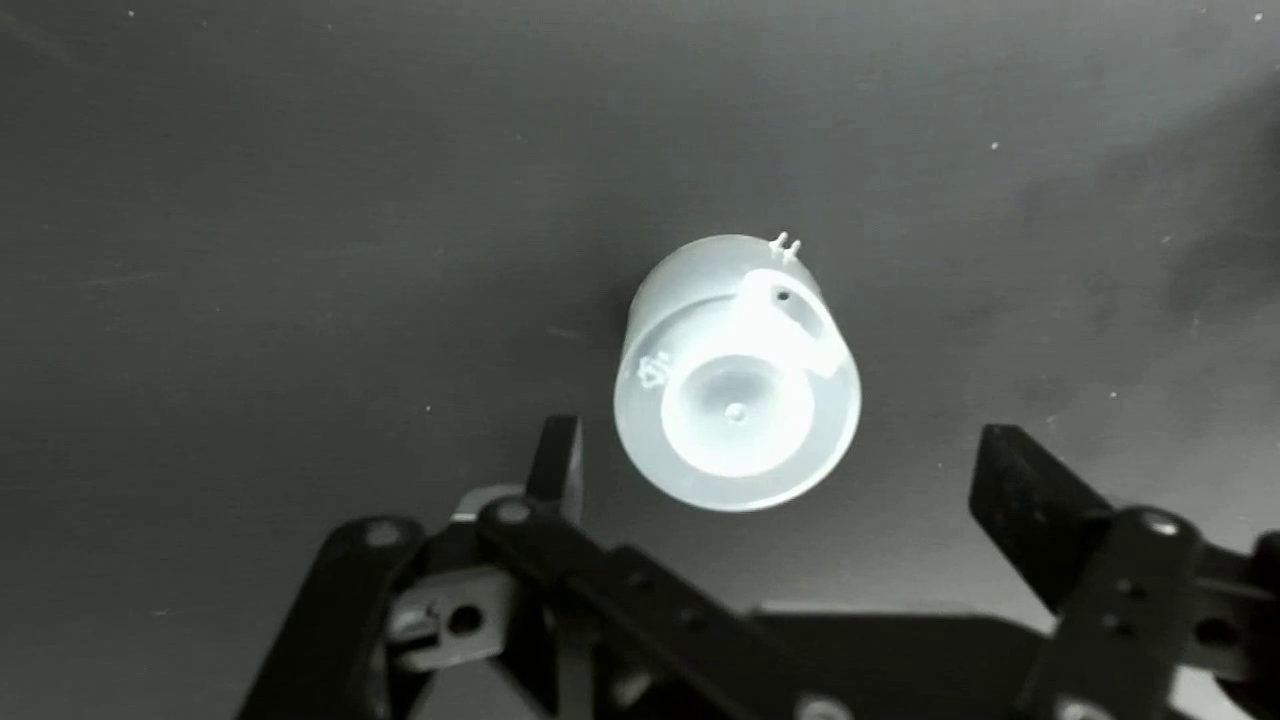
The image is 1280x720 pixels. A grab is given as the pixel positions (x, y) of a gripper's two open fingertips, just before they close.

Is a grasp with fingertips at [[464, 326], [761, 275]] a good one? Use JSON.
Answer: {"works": false, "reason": "finger_hits_object"}

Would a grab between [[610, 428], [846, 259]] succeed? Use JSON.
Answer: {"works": true}

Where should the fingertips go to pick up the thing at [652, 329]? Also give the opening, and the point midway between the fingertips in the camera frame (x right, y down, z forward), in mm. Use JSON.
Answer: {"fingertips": [[585, 384], [879, 338]], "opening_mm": 77, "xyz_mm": [22, 0, 191]}

